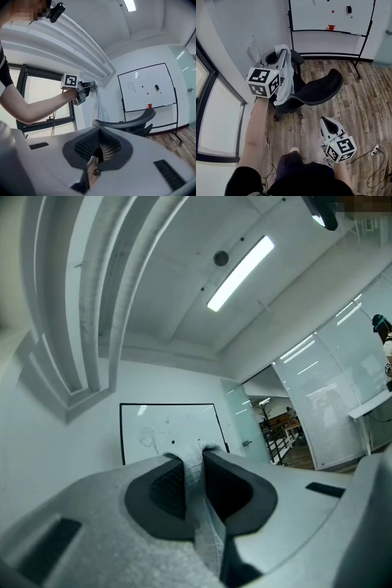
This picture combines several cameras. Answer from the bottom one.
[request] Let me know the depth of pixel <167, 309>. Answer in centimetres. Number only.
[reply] 181.5
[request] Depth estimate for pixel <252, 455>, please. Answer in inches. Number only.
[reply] 78.7
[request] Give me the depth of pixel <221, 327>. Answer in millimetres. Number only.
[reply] 2552
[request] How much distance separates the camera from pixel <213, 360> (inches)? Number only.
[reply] 116.5
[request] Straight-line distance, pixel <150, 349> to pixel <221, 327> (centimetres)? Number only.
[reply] 167.4
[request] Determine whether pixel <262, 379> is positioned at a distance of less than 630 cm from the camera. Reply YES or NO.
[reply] YES
